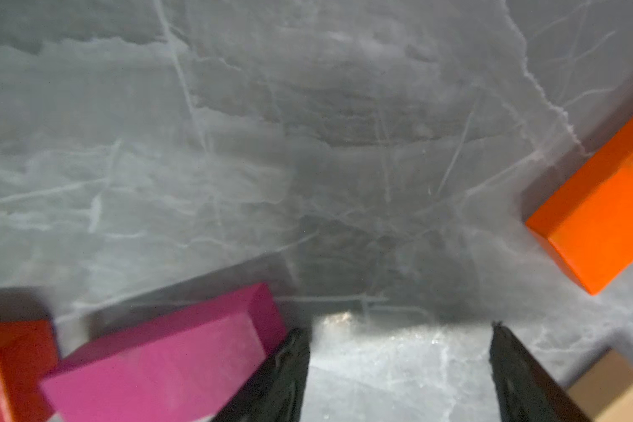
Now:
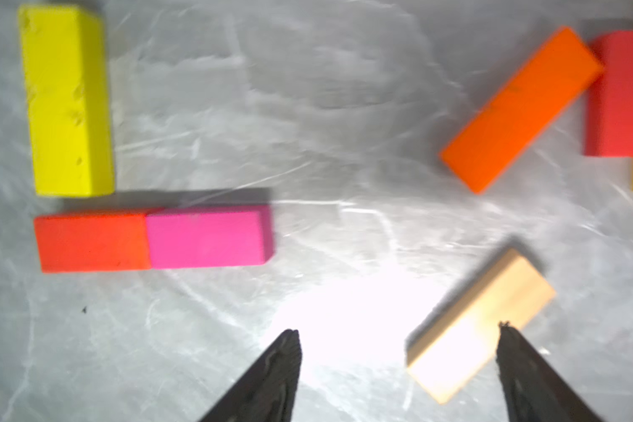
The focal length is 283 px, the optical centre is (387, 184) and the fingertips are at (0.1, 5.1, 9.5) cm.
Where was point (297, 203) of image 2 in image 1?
[291, 300]
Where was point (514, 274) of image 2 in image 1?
[631, 401]
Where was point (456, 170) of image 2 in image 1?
[564, 259]
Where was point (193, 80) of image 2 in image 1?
[80, 85]
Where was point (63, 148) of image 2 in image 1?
out of view
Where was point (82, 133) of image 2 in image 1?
out of view
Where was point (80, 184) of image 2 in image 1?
out of view
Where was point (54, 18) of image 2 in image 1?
out of view
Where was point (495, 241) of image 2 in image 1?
[591, 342]
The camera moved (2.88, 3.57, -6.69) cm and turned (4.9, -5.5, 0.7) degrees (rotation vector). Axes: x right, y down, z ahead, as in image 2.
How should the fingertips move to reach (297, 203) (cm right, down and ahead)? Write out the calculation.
In image 1: (291, 300)
Lens distortion: small
With the camera's turn undone = (291, 300) rotated by (-4.9, 5.5, -0.7) degrees = (319, 327)
Parallax in y = 327 - 203 = 124 px
Pixels from centre = 327 - 184 = 143 px
Depth = (focal length * move down - pixels from centre * move ahead) / parallax = (283 * 3.57 - 143 * (-6.69)) / 124 = (1010.31 - (-956.67)) / 124 = 1966.98 / 124 = 15.9 cm
Right of the camera = (x - centre x) * depth / focal length = (297 - 387) * 15.9 / 283 = -5.1 cm
Down from the camera = (y - centre y) * depth / focal length = (203 - 184) * 15.9 / 283 = 1.1 cm
Offset = (right, down, depth) - fingertips = (-5.1, 1.1, 15.9) - (0.1, 5.1, 9.5) = (-5.2, -4.0, 6.4) cm
Would the fingertips close on that exact spot? no
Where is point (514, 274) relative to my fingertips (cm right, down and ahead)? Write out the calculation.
In image 1: (631, 401)
Lens distortion: small
With the camera's turn undone = (631, 401) rotated by (-4.9, 5.5, -0.7) degrees = (709, 464)
Parallax in x = 709 - 514 = 195 px
Pixels from centre = 709 - 387 = 322 px
Depth = (focal length * move right - pixels from centre * move ahead) / parallax = (283 * 2.88 - 322 * (-6.69)) / 195 = (815.04 - (-2154.18)) / 195 = 2969.22 / 195 = 15.2 cm
Right of the camera ~ 6.8 cm
Down from the camera ~ 4.5 cm
Offset = (right, down, depth) - fingertips = (6.8, 4.5, 15.2) - (0.1, 5.1, 9.5) = (6.7, -0.6, 5.7) cm
Would the fingertips close on that exact spot? no
